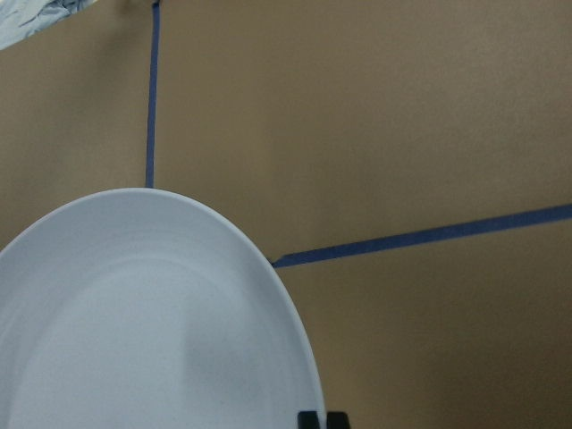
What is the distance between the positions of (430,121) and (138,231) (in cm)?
23.8

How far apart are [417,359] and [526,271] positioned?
93 mm

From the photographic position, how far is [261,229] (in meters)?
0.361

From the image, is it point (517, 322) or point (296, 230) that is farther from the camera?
point (296, 230)

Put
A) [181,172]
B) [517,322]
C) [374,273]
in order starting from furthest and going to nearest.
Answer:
[181,172], [374,273], [517,322]

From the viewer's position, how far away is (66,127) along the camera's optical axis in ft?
1.689

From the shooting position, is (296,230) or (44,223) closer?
(44,223)

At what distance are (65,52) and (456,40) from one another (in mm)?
503

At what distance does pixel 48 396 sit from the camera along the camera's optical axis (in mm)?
207

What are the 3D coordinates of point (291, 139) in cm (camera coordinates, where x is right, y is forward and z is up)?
(0.4, 37.4, 6.6)

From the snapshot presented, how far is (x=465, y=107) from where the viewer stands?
318 mm

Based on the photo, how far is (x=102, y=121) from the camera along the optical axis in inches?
19.32

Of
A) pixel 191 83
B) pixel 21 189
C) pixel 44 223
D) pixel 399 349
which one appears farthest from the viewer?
pixel 21 189

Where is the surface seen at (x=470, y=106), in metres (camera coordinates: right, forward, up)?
(0.141, 0.317, 0.082)

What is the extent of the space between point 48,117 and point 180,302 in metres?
0.457

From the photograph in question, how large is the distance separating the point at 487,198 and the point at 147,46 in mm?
417

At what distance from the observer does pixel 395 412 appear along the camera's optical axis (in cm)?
27.9

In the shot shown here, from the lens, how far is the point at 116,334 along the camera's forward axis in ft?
0.671

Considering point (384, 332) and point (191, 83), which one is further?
point (191, 83)

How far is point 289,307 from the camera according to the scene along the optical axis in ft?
0.575

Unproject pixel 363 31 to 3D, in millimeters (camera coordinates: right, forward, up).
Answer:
(69, 376, 165)

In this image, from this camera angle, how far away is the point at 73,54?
55.5 centimetres

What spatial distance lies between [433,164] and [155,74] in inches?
12.98
